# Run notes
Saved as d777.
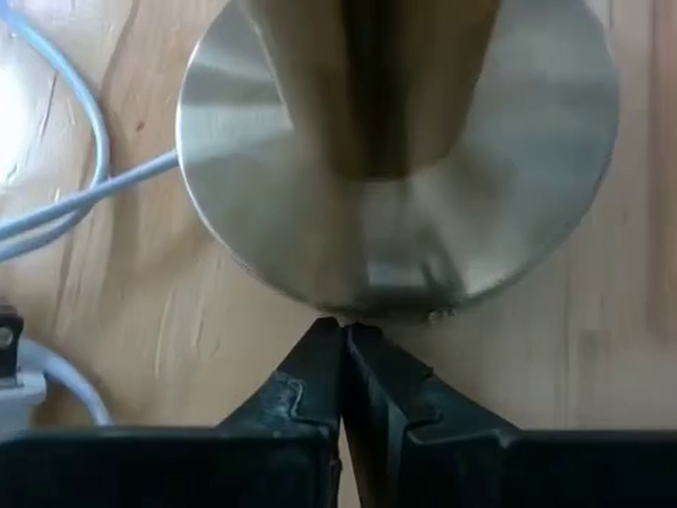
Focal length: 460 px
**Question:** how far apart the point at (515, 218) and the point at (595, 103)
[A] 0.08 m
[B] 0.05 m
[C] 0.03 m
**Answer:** C

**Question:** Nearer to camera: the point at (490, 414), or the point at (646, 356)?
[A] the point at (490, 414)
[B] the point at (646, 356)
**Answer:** A

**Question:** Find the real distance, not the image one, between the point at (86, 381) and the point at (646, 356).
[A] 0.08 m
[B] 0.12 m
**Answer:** B

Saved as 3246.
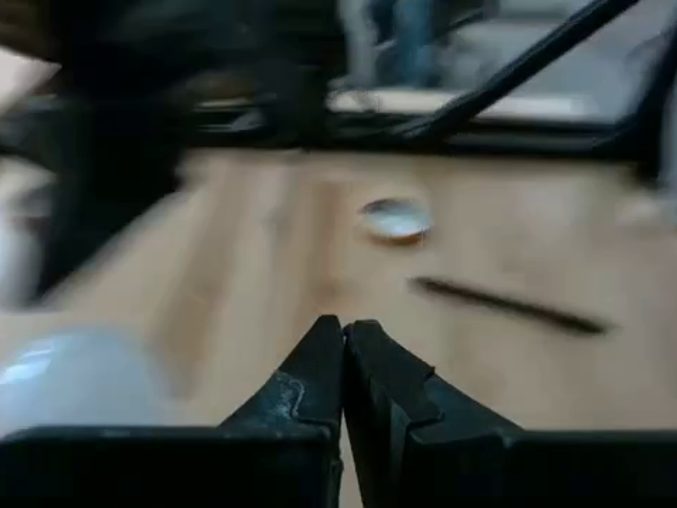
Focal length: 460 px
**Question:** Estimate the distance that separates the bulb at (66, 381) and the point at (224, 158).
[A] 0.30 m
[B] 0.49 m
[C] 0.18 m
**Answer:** A

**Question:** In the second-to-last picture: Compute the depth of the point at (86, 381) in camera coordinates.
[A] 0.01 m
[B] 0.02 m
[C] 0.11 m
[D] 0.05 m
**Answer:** C

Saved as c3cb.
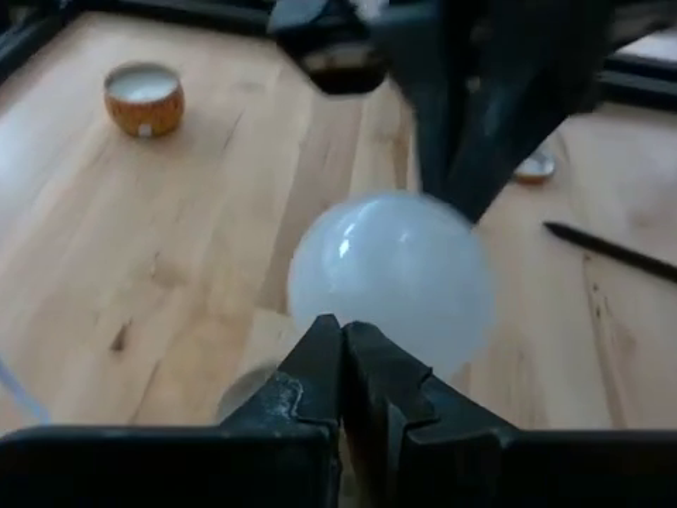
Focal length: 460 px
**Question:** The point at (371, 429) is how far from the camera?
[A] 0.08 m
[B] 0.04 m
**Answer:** A

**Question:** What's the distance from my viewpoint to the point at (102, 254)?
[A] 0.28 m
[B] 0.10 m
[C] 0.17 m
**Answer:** A

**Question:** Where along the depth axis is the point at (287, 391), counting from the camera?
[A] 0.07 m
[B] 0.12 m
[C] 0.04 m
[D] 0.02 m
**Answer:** A

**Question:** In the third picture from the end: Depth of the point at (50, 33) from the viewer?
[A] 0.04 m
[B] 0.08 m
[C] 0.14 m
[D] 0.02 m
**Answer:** C

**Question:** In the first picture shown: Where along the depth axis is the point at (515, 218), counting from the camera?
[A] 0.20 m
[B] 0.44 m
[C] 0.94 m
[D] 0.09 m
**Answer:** D

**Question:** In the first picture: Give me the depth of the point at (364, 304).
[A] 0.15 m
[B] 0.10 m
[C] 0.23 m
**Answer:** B

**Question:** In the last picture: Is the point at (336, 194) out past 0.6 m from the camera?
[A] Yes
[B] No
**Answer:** B

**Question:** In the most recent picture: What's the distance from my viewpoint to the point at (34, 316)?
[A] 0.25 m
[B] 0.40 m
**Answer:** A

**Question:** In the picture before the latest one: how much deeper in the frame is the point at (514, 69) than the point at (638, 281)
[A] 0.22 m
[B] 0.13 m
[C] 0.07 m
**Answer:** C

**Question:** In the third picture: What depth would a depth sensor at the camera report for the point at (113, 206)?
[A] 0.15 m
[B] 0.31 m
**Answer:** B

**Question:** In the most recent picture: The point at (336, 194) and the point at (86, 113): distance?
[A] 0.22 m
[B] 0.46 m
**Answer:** A

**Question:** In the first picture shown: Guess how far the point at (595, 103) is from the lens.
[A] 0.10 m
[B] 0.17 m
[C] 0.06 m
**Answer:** A

